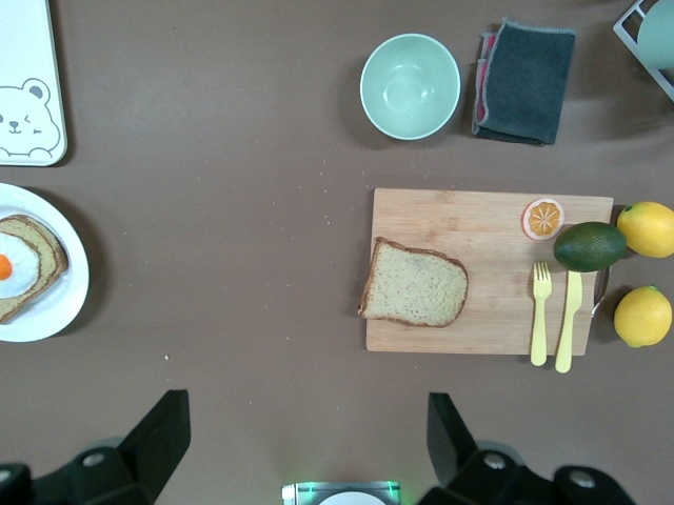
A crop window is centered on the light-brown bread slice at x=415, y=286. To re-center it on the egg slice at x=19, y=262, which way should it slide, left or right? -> left
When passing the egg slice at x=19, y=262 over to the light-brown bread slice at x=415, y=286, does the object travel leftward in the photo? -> no
